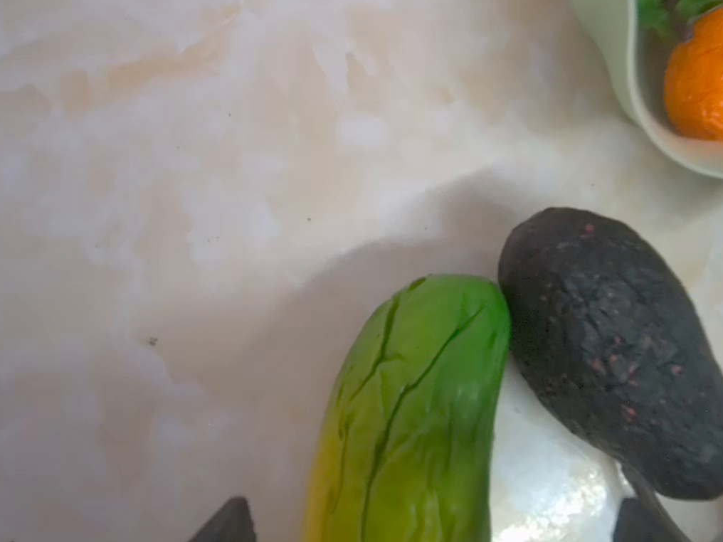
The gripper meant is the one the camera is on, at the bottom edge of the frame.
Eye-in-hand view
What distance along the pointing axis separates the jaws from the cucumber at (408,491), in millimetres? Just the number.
12

